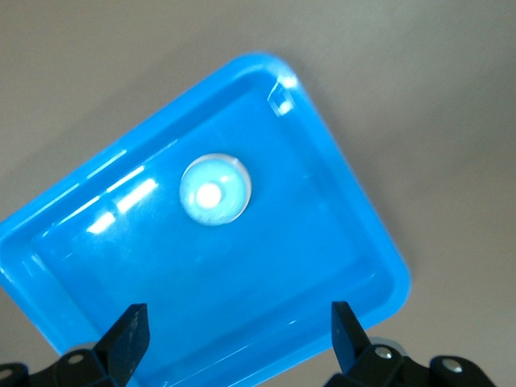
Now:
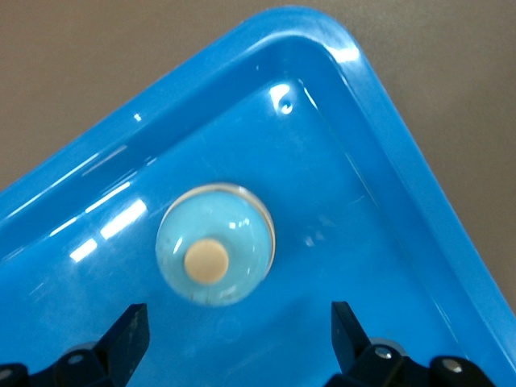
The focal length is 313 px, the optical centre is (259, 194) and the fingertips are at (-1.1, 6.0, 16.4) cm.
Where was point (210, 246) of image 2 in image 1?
[211, 187]
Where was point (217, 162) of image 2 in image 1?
[213, 141]
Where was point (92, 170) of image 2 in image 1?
[120, 161]
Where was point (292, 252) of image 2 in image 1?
[261, 195]
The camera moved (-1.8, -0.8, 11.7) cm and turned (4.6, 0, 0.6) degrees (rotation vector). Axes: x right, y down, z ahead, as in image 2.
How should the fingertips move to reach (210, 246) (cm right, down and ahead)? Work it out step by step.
In image 1: (211, 187)
Lens distortion: small
Without the rotation = (211, 187) rotated by (-4.6, 0, -0.6) degrees = (211, 213)
Parallax in y = 213 − 246 = -33 px
Pixels from centre = 213 − 194 = 19 px
Depth = (focal length × move down − pixels from centre × move ahead) / parallax = (313 × (-0.8) − 19 × 11.7) / (-33) = (-250.4 − 222.3) / (-33) = -472.7 / (-33) = 14.3 cm
Right of the camera = (x − centre x) × depth / focal length = (210 − 259) × 14.3 / 313 = -2.2 cm
Down from the camera = (y − centre y) × depth / focal length = (246 − 194) × 14.3 / 313 = 2.4 cm
From the fingertips = (right, down, depth) − fingertips = (-2.2, 2.4, 14.3) − (-1.1, 6.0, 16.4) = (-1.1, -3.6, -2.1) cm
Between the fingers? no
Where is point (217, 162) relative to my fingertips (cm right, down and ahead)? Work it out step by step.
In image 1: (213, 141)
Lens distortion: small
Without the rotation = (213, 141) rotated by (-4.6, 0, -0.6) degrees = (213, 167)
Parallax in y = 167 − 162 = 5 px, too small to triangulate
Estimated depth ≈ 17.9 cm
Right of the camera = (x − centre x) × depth / focal length = (217 − 259) × 17.9 / 313 = -2.4 cm
Down from the camera = (y − centre y) × depth / focal length = (162 − 194) × 17.9 / 313 = -1.8 cm
From the fingertips = (right, down, depth) − fingertips = (-2.4, -1.8, 17.9) − (-1.1, 6.0, 16.4) = (-1.3, -7.8, 1.5) cm
Between the fingers? no
